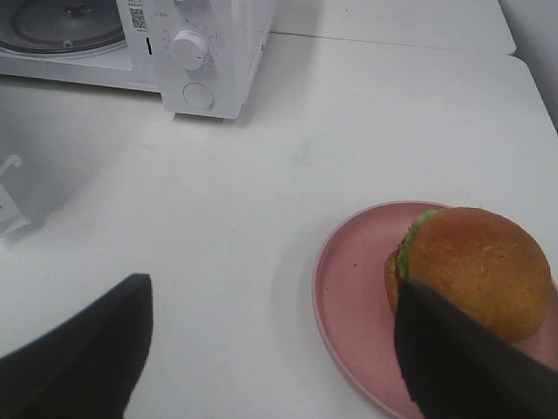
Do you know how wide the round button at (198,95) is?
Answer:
1.4 in.
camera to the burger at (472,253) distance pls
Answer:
12.0 in.
